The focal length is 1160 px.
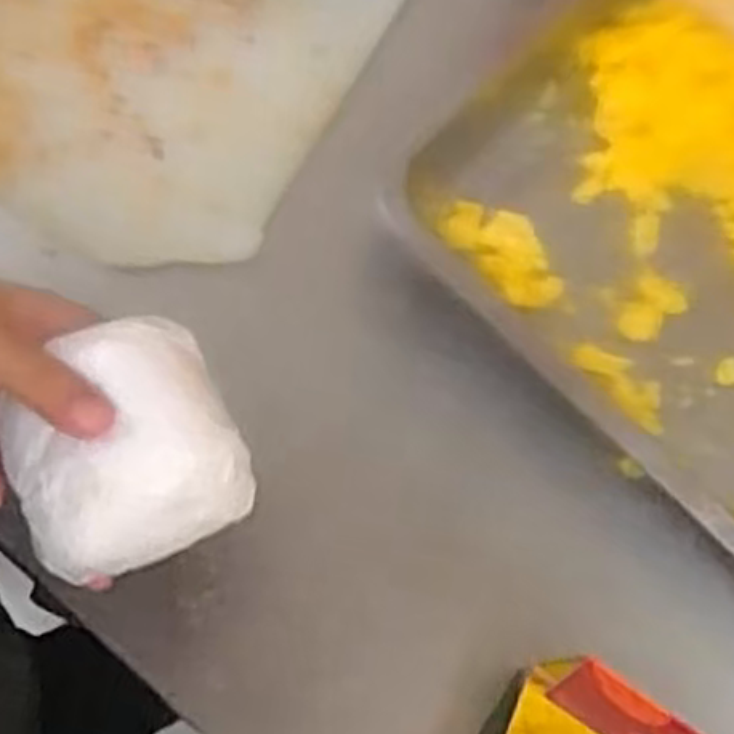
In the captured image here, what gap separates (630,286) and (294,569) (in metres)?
0.219

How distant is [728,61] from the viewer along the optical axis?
0.581 metres

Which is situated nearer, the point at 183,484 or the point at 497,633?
the point at 183,484

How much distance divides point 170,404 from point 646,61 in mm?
333

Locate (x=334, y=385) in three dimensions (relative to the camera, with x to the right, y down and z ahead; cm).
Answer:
(-1.6, 1.0, 57.8)

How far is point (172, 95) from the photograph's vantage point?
23.73 inches

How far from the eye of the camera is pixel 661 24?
1.930 ft

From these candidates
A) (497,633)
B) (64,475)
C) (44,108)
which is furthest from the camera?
(44,108)

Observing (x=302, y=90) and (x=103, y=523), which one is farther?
(x=302, y=90)

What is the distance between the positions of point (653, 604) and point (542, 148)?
0.776ft

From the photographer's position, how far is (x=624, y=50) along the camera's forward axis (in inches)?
23.25

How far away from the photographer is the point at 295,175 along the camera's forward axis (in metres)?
0.595

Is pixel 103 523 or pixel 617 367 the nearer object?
pixel 103 523

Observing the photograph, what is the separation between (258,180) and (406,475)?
167 mm

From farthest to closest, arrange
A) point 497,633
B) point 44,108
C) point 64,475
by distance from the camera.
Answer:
point 44,108 → point 497,633 → point 64,475

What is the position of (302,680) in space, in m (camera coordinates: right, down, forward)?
(-0.029, 0.144, 0.531)

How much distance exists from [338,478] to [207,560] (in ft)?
0.244

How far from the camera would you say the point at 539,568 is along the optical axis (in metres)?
0.548

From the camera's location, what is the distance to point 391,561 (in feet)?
1.808

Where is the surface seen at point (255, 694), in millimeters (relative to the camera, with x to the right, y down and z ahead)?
(-50, 150, 529)

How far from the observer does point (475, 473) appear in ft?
1.855

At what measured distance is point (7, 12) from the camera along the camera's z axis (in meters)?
0.618

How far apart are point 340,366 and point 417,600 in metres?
0.122
